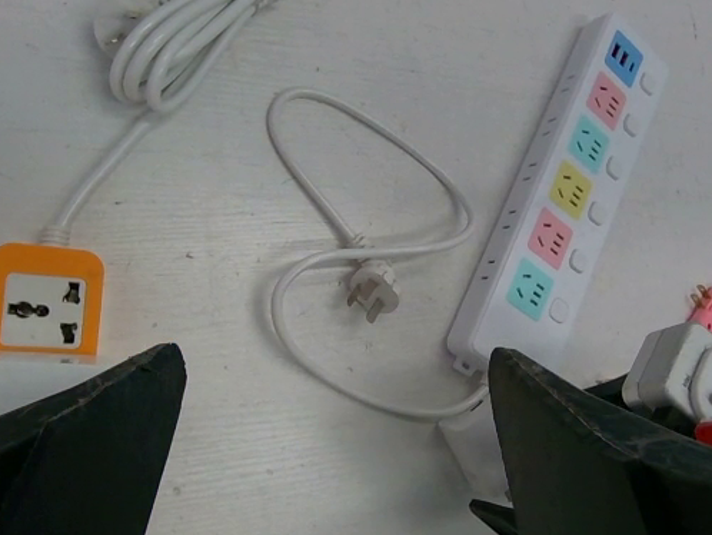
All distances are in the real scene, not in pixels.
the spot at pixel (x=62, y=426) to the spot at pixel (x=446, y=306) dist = 13 inches
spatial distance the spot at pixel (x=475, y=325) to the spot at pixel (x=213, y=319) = 7 inches
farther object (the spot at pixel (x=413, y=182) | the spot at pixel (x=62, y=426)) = the spot at pixel (x=413, y=182)
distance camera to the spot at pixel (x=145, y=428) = 5 inches
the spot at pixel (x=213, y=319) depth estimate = 13 inches
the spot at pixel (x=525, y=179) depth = 16 inches
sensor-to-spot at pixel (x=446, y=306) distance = 16 inches
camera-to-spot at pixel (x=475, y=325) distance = 15 inches
